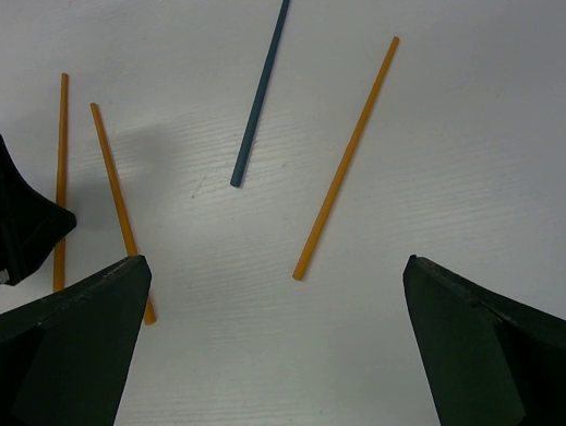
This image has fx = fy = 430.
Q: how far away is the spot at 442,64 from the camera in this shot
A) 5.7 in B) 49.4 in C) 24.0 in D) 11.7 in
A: D)
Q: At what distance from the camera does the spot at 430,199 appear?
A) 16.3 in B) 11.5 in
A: B)
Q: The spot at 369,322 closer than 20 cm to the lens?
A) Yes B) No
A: B)
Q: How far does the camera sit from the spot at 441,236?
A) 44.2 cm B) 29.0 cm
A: B)
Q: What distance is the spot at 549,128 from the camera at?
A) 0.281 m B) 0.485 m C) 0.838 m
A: A)
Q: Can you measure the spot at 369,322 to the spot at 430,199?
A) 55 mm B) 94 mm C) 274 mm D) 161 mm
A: B)
